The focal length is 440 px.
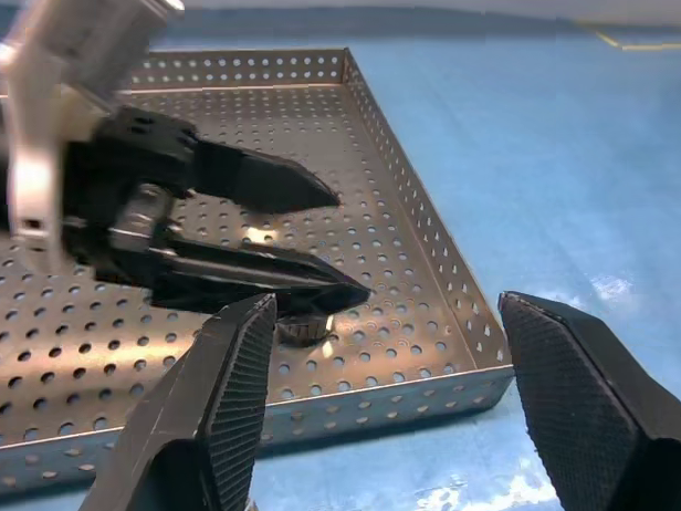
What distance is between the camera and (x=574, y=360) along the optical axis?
7.4cm

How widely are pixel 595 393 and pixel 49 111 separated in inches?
6.00

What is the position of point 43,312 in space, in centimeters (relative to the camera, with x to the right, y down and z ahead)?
(-17.5, 3.4, 25.4)

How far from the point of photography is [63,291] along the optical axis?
26.1cm

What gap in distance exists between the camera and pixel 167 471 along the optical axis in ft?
0.198

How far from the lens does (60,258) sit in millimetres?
145

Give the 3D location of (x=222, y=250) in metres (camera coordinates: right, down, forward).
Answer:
(-0.042, -0.002, 0.157)

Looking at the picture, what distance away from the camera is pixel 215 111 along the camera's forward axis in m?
0.407

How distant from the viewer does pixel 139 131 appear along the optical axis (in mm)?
156

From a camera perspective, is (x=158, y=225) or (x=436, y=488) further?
(x=436, y=488)

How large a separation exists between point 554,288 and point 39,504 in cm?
31.8

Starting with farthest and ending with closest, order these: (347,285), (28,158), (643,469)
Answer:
(347,285), (28,158), (643,469)

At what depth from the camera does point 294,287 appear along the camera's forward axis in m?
0.152

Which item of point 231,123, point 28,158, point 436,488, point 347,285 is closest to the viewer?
point 28,158

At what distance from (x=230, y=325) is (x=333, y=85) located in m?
0.420

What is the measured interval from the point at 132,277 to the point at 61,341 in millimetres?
127

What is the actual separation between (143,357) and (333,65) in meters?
0.338

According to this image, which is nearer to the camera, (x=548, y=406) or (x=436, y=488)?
(x=548, y=406)

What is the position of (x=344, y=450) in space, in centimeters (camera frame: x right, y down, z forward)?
(0.2, 9.6, 21.4)

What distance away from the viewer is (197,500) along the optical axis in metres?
0.064

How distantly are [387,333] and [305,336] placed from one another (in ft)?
0.157

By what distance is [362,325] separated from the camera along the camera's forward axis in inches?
10.08
